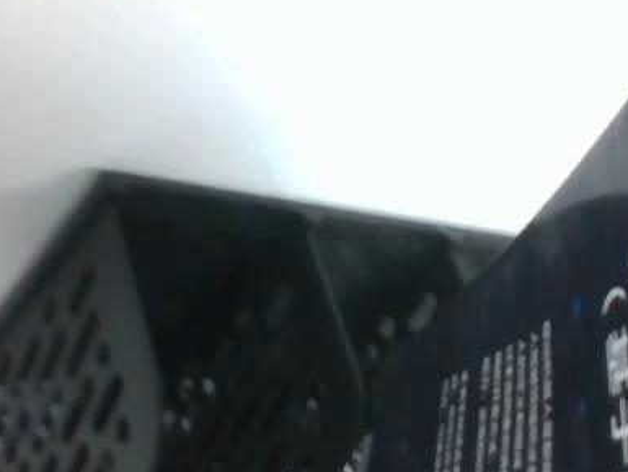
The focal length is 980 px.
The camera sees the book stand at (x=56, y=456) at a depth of 32.8 cm.
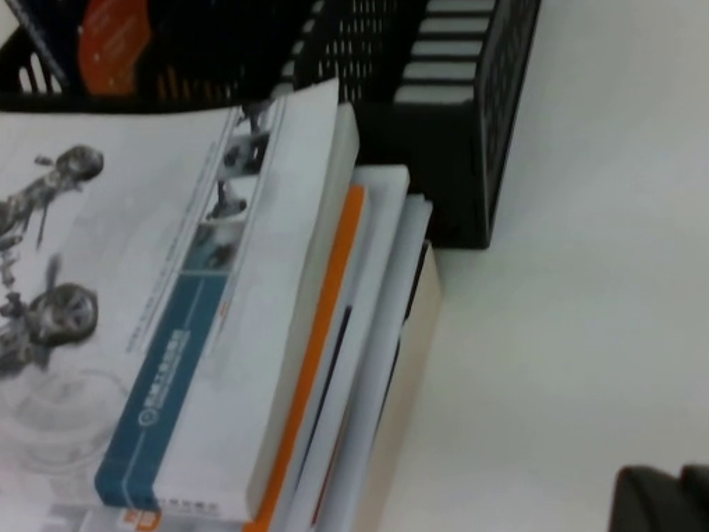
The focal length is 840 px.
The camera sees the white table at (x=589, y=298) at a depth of 39.4 cm.
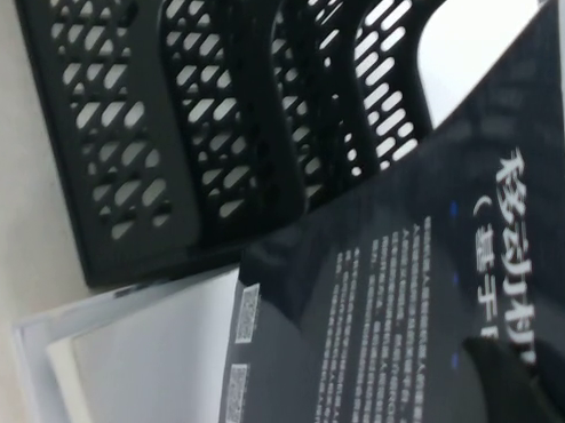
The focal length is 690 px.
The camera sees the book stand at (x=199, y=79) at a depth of 43.9 cm.
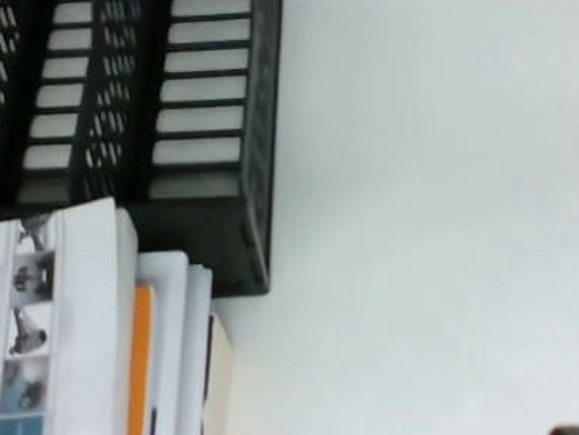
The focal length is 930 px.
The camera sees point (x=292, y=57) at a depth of 58.6 cm.
